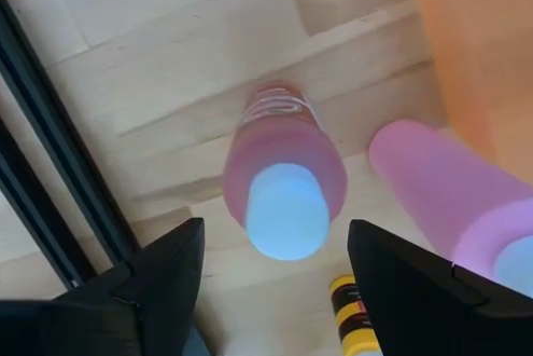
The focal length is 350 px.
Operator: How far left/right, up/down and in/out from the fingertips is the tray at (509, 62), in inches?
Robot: Right by 6.8 inches, then up by 1.8 inches, then forward by 6.1 inches.
